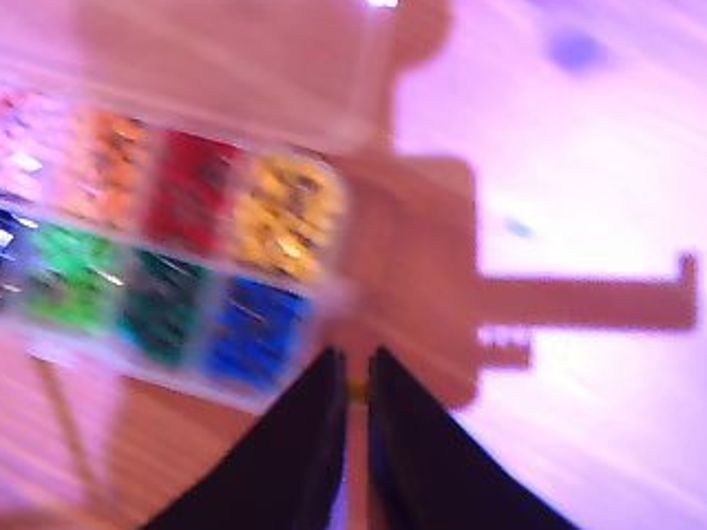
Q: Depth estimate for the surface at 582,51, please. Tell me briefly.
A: Maybe 10.0 inches.
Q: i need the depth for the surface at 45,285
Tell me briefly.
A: Maybe 10.3 inches.
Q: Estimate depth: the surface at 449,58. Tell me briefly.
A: 10.1 inches from the camera.
